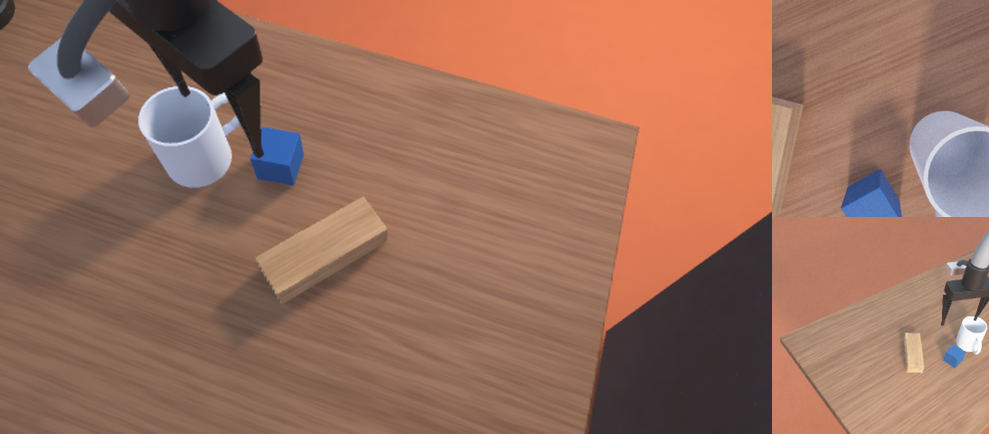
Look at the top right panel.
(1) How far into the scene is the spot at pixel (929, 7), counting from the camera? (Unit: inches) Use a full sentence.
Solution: From the lens, the spot at pixel (929, 7) is about 8.8 inches away.
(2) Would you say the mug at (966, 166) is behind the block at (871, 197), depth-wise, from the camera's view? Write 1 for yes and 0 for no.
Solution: 1
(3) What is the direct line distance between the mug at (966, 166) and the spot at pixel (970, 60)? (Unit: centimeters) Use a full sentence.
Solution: The real-world distance between the mug at (966, 166) and the spot at pixel (970, 60) is approximately 11.3 centimeters.
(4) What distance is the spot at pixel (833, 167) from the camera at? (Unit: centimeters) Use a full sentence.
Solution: The z-distance from the camera to the spot at pixel (833, 167) is 24.4 centimeters.
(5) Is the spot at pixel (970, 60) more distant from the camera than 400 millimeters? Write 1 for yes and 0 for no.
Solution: 0
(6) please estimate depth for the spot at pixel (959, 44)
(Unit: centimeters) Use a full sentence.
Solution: The spot at pixel (959, 44) is at a depth of 22.7 centimeters.
